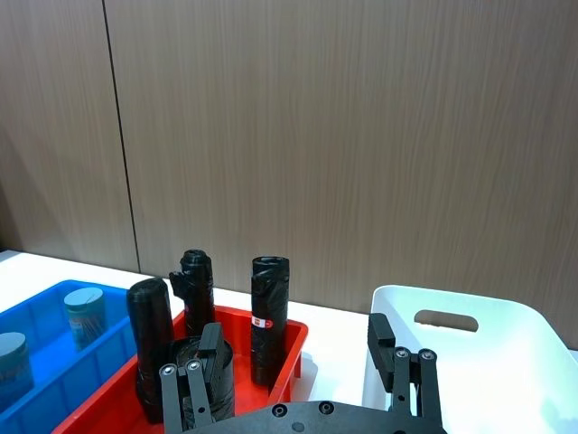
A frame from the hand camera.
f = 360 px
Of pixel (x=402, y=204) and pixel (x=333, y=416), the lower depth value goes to pixel (x=333, y=416).
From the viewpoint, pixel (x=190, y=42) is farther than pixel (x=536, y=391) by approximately 0.171m.
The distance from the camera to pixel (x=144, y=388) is 0.377m.
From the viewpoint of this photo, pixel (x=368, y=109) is 0.515m away.
